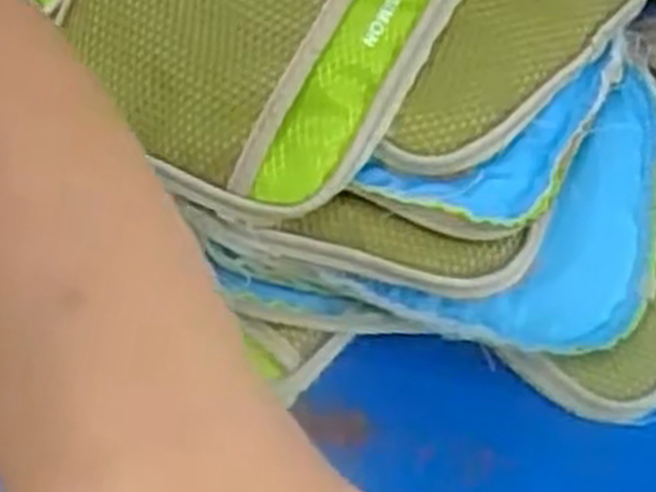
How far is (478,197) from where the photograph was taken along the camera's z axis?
15.91 inches

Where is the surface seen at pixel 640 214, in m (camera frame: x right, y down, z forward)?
(0.126, -0.013, 0.439)

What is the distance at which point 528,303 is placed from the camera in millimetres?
420

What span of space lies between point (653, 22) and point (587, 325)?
15.6 centimetres

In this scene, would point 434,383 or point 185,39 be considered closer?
point 185,39

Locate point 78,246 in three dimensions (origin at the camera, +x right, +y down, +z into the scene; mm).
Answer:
(-49, 0, 208)

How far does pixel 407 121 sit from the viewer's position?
1.299ft

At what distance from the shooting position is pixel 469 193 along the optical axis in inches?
15.77

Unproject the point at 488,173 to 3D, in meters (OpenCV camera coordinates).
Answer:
(0.061, -0.028, 0.405)

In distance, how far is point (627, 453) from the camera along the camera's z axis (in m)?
0.447

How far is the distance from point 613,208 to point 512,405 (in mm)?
90

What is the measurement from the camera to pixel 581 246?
423 millimetres

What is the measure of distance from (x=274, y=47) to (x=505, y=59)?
0.295 feet

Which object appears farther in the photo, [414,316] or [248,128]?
[414,316]

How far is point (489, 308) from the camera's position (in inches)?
16.46

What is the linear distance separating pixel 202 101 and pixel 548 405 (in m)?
0.188

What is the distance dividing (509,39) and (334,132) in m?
0.080

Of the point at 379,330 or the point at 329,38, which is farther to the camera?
the point at 379,330

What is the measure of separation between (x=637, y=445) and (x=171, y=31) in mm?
249

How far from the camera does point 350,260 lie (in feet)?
1.321

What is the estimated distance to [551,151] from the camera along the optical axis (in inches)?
16.40
